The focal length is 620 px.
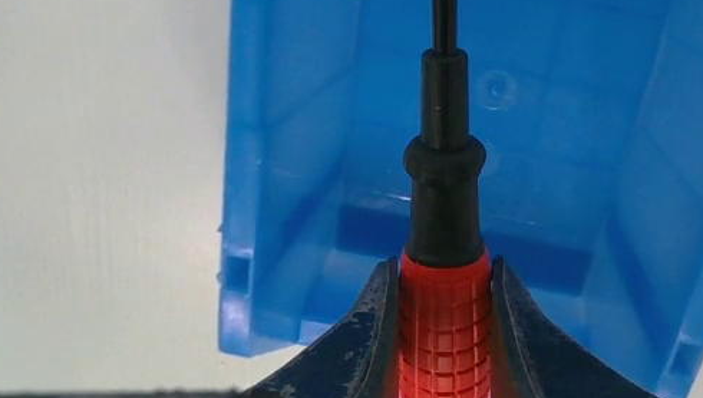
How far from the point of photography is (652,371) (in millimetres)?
189

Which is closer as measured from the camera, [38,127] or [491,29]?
[491,29]

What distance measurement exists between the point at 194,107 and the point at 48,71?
0.070 m

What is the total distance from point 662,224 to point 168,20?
0.224 m

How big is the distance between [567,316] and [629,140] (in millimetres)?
90

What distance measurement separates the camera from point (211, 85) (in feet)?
0.974

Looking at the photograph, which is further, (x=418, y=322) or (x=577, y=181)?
(x=577, y=181)

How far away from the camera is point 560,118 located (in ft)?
0.870

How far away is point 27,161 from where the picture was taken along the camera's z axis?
33.4 cm

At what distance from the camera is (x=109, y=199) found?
332mm

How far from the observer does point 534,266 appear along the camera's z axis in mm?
294

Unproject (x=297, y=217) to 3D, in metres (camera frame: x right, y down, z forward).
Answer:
(-0.019, 0.007, 0.237)

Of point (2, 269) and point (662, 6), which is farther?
point (2, 269)

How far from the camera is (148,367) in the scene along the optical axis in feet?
1.213

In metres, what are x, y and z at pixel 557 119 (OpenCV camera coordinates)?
(0.092, -0.035, 0.266)

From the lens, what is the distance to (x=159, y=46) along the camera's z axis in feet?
0.968

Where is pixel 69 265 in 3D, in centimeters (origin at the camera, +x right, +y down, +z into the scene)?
(-14.6, 3.5, 35.3)

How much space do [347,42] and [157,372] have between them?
0.224 metres

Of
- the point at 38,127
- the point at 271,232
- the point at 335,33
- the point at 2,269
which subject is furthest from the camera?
the point at 2,269

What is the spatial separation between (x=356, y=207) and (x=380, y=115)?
0.047 m

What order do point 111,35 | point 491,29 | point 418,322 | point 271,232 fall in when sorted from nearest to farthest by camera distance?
point 418,322 < point 271,232 < point 491,29 < point 111,35

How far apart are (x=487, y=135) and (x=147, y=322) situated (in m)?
0.212

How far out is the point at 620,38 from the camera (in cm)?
24.7
